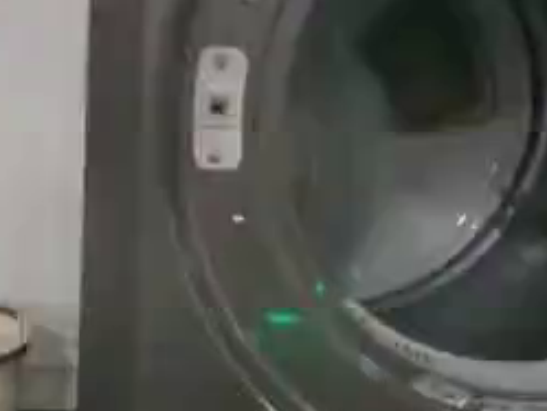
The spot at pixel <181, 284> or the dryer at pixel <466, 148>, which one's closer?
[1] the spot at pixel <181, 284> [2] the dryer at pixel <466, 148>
[1] the spot at pixel <181, 284>
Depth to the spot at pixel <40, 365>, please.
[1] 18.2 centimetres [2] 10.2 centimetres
[2] 10.2 centimetres
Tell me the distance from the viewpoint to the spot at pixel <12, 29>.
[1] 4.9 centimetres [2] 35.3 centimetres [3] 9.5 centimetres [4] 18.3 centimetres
[3] 9.5 centimetres
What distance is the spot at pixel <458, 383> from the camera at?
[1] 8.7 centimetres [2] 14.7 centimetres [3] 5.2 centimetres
[3] 5.2 centimetres
